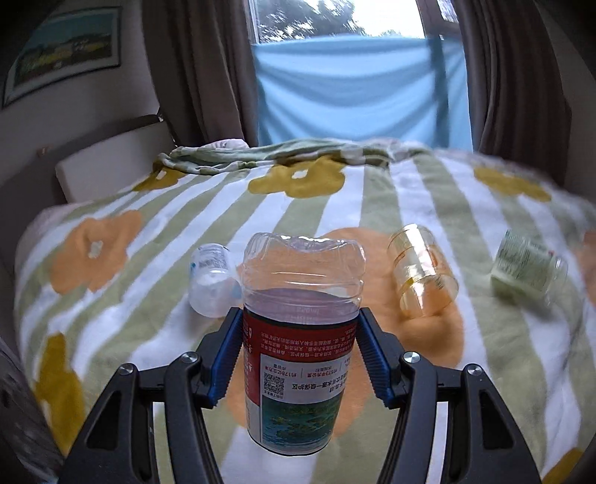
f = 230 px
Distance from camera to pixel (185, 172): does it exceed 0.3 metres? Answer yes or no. yes
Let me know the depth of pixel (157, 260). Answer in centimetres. Around 36.0 centimetres.
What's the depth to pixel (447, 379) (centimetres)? It's about 6.3 centimetres away.
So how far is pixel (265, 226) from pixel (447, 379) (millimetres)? Straight line: 361 millimetres.
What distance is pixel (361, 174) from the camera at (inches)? I'd say 19.8 inches.
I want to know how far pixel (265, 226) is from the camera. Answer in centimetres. Its depth is about 39.2 centimetres.
